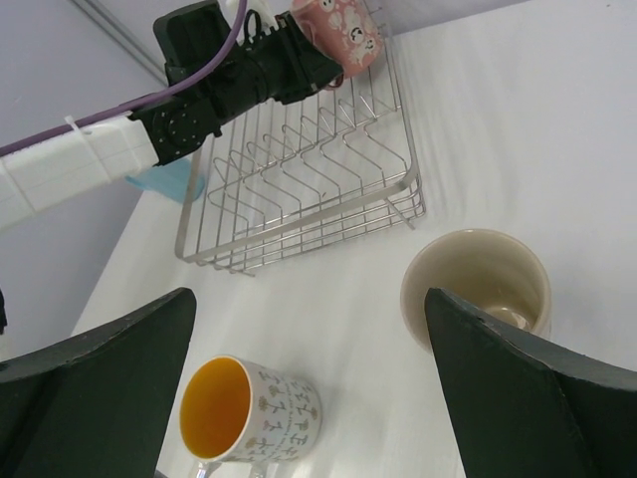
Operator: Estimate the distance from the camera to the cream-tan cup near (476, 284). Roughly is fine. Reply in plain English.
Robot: That's 32 centimeters.
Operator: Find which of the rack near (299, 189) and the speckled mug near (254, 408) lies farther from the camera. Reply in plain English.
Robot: I'd go with the rack.
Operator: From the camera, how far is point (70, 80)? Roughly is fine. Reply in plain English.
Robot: Point (70, 80) sits about 76 centimeters away.
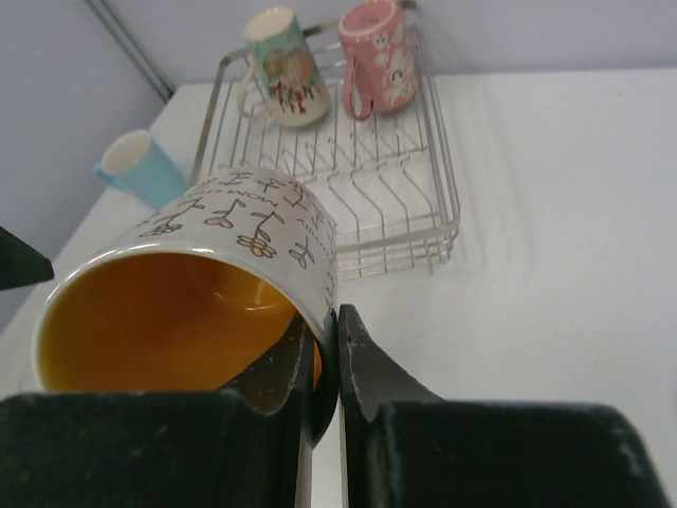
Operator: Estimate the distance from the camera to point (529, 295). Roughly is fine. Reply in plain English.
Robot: That's 42 centimeters.
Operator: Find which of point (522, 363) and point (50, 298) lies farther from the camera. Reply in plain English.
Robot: I'd go with point (522, 363).
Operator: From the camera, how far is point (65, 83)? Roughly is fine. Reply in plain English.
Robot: Point (65, 83) sits about 72 centimeters away.
